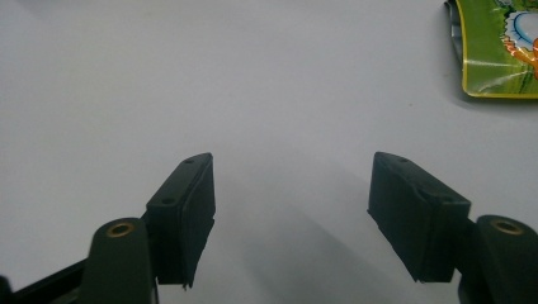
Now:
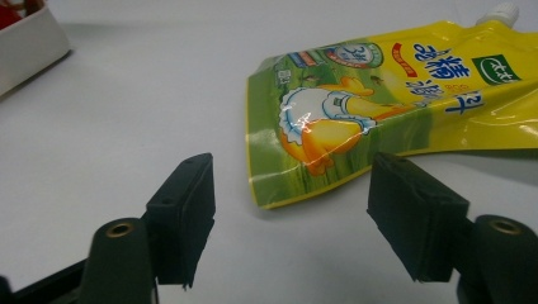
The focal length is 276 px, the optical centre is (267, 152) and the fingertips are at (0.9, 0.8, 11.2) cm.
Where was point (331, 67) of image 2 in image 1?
out of view
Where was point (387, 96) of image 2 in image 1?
out of view
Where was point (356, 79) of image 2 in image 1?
out of view
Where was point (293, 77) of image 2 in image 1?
[516, 4]
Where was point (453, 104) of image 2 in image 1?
out of view
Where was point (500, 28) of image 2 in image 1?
out of view
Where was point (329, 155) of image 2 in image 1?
out of view
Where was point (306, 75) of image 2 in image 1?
[529, 5]
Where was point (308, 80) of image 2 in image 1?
[534, 8]
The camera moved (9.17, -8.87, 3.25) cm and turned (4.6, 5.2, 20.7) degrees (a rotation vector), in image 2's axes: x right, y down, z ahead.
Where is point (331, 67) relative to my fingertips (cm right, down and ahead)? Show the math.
Match in image 1: out of view, so can't triangulate
Depth by eye: about 18.1 cm
Right of the camera = (x - centre x) * depth / focal length = (331 - 267) * 18.1 / 276 = 4.2 cm
Down from the camera = (y - centre y) * depth / focal length = (67 - 152) * 18.1 / 276 = -5.6 cm
Offset = (right, down, depth) - fingertips = (4.2, -5.6, 18.1) - (0.9, 0.8, 11.2) = (3.3, -6.4, 6.9) cm
Between the fingers? no
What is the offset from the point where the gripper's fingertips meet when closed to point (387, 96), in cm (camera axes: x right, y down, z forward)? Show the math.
Match in image 1: out of view, so can't triangulate
Depth by eye: about 16.0 cm
Right of the camera = (x - centre x) * depth / focal length = (387 - 267) * 16.0 / 276 = 7.0 cm
Down from the camera = (y - centre y) * depth / focal length = (96 - 152) * 16.0 / 276 = -3.2 cm
Offset = (right, down, depth) - fingertips = (7.0, -3.2, 16.0) - (0.9, 0.8, 11.2) = (6.1, -4.0, 4.8) cm
Between the fingers? no
